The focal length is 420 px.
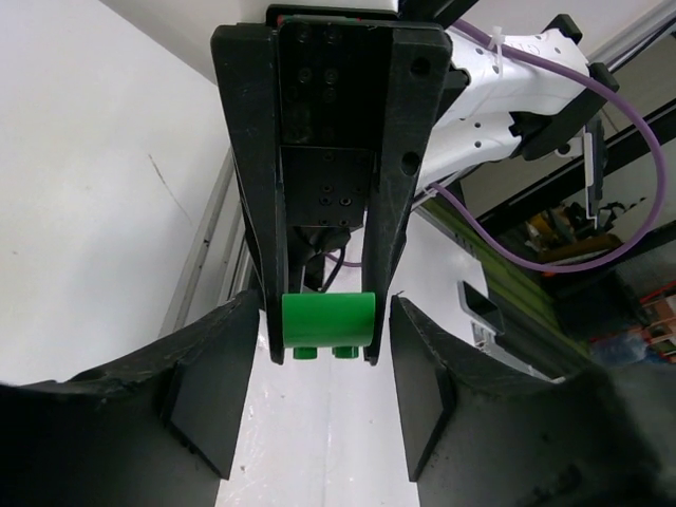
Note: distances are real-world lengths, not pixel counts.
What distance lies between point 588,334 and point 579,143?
3.914 meters

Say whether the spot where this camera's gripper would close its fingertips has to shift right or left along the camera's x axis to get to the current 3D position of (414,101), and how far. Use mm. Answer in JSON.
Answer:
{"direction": "right", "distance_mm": 33}

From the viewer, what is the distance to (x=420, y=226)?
2.907ft

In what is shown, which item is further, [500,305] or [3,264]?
[500,305]

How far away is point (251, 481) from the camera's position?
1.264ft

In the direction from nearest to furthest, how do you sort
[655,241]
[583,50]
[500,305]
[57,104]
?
[57,104] < [583,50] < [500,305] < [655,241]

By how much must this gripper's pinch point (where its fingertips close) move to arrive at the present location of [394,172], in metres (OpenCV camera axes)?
(0.027, -0.048, 0.006)

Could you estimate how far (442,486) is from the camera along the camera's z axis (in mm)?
75

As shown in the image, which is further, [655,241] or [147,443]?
[655,241]

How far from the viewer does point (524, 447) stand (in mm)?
48

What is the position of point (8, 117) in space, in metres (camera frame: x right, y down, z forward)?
(-0.319, -0.136, 0.398)

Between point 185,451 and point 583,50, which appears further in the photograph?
point 583,50

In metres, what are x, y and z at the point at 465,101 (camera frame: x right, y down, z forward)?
(0.097, -0.118, 0.314)

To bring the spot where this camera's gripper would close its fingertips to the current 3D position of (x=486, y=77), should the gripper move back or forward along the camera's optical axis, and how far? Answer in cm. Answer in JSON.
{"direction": "forward", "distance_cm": 16.3}

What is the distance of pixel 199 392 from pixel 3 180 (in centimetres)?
39.9

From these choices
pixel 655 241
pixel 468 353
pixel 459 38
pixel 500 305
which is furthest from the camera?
pixel 655 241

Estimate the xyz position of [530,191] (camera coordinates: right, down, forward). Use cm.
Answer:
(156.5, -53.4, 335.0)

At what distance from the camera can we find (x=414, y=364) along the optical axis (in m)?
0.099

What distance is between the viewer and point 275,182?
15.5 centimetres

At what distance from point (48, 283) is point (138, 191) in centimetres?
14.6

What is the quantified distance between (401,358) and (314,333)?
0.121ft

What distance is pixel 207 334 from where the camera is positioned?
0.102 metres

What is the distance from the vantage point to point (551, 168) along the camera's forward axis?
325.5cm

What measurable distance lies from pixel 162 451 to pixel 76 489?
1.8 cm

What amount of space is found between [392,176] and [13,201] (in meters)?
0.374

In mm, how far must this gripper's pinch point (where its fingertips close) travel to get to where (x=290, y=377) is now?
349

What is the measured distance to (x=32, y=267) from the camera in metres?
0.350
